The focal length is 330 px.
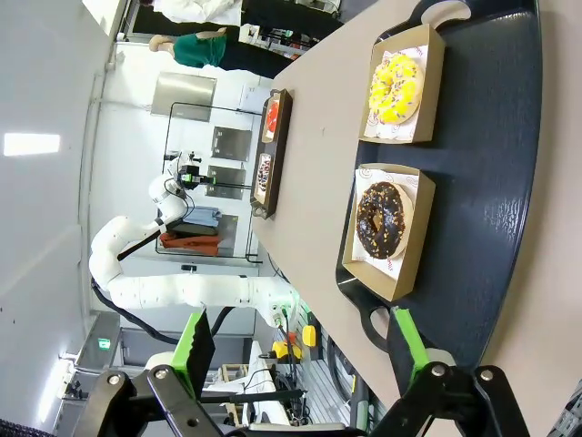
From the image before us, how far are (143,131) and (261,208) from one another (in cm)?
327.9

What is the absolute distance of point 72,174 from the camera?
3022mm

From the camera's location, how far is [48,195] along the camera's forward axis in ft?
8.208

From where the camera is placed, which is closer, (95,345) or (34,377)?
(34,377)

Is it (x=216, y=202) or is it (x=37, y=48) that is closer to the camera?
(x=37, y=48)

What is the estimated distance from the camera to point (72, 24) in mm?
2055

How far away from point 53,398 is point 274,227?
11.333 feet

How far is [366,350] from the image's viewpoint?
1.464 ft

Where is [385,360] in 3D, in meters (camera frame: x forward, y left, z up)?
(0.400, -0.123, -0.177)

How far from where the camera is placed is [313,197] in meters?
0.691

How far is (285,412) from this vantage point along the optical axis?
996 mm

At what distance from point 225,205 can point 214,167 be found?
20.07 inches

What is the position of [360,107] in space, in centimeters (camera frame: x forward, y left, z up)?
(51.9, -11.5, 19.7)

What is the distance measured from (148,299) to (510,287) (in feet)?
3.339

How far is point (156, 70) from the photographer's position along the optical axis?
11.530 ft

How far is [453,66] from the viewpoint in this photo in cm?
30.7

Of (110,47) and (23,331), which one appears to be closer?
(23,331)
